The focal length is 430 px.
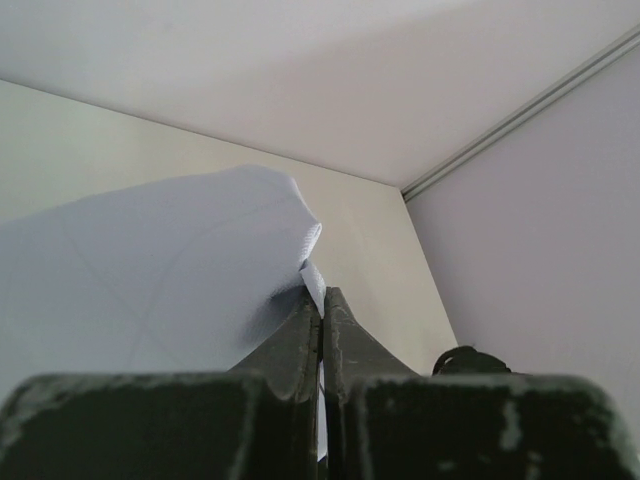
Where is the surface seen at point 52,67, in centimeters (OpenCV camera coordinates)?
(-36.3, -23.5, 58.6)

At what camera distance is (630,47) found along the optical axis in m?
0.84

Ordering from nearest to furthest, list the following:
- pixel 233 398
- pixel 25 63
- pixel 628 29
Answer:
pixel 233 398, pixel 25 63, pixel 628 29

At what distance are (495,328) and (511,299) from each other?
7.8 centimetres

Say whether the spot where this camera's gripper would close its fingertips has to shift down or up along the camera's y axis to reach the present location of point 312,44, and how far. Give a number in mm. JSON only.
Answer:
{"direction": "up", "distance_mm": 321}

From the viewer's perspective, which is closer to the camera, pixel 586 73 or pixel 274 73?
pixel 274 73

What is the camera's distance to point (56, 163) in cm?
58.1

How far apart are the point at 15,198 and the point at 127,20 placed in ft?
0.87

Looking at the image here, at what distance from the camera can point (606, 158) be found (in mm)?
866

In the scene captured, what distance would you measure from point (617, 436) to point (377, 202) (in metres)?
1.05

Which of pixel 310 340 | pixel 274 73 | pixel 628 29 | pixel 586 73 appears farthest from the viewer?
pixel 586 73

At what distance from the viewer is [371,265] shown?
0.93 m

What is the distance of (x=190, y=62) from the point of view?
636 millimetres

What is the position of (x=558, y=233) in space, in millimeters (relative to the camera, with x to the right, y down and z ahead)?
(520, -14, 923)

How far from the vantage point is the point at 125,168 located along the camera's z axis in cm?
64.8

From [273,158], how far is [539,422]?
882 mm

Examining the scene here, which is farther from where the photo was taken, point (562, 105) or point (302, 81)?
point (562, 105)

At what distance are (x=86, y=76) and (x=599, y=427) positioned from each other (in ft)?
2.37

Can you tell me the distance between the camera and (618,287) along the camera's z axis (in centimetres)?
83.4

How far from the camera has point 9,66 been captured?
0.57 m

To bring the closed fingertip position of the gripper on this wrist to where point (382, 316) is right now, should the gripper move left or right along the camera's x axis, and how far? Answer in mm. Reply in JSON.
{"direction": "right", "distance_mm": 128}

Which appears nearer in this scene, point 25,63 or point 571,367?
point 25,63

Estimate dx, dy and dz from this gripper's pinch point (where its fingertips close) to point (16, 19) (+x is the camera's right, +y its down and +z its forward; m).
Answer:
(-0.364, -0.282, 0.368)

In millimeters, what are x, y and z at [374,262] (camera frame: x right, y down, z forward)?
(120, 49, 946)

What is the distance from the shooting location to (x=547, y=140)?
95.4cm

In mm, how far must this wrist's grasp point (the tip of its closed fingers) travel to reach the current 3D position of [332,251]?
721

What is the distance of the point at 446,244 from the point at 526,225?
21.0 centimetres
